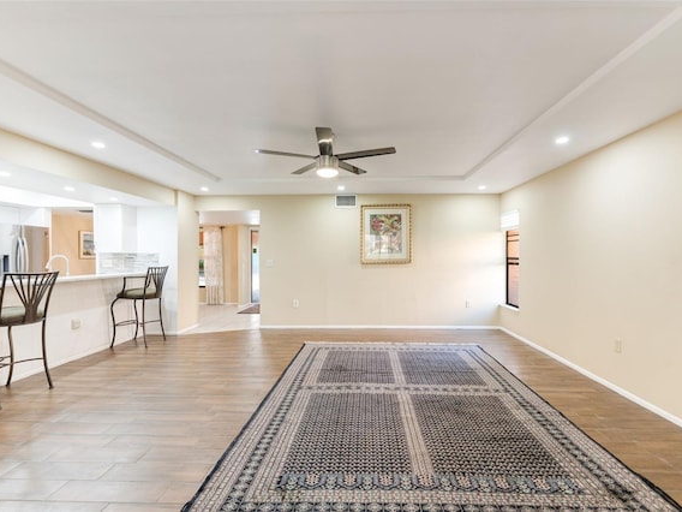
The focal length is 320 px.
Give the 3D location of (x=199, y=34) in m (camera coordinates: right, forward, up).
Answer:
(-0.71, 1.67, 1.12)

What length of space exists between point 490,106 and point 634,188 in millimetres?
1577

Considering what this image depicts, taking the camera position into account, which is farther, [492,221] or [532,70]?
[492,221]

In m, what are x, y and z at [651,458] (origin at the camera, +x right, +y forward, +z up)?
(1.94, 1.89, -1.26)

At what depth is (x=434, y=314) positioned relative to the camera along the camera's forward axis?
5553 mm

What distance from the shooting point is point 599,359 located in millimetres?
3096

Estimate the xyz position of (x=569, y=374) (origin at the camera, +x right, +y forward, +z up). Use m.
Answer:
(2.46, 3.30, -1.27)

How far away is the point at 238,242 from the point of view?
8997 millimetres

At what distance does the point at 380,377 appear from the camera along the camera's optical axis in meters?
3.28

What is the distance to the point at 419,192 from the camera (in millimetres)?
5476

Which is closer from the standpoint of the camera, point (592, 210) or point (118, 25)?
point (118, 25)

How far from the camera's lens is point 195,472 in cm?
192

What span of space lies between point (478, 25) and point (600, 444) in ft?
8.72

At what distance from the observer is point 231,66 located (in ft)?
6.38

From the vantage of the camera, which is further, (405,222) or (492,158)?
(405,222)

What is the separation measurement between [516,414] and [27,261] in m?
6.83

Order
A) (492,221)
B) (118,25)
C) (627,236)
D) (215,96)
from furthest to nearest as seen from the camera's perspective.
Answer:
(492,221), (627,236), (215,96), (118,25)

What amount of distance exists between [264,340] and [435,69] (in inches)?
165

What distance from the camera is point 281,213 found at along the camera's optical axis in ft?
18.9

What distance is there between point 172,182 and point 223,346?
2.49 m

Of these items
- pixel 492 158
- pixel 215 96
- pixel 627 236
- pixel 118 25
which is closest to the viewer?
pixel 118 25

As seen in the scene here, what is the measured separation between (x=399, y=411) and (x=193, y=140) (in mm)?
3082

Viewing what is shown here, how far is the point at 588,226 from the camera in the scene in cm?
326
